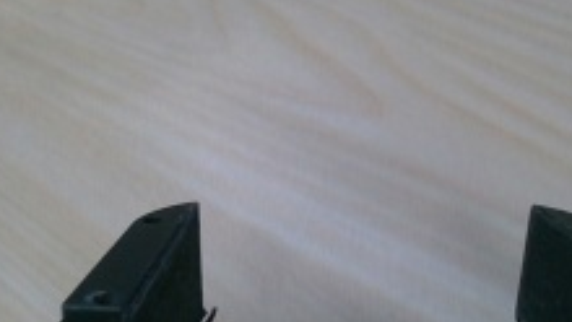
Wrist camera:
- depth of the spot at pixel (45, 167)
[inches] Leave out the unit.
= 6.6
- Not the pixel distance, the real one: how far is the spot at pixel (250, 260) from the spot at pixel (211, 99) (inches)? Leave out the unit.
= 2.2
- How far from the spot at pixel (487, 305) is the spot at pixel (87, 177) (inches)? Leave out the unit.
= 4.5
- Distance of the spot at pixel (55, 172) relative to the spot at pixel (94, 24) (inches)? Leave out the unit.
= 2.4
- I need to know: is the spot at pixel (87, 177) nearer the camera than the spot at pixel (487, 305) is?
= No
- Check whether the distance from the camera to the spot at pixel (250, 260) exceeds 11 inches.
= No
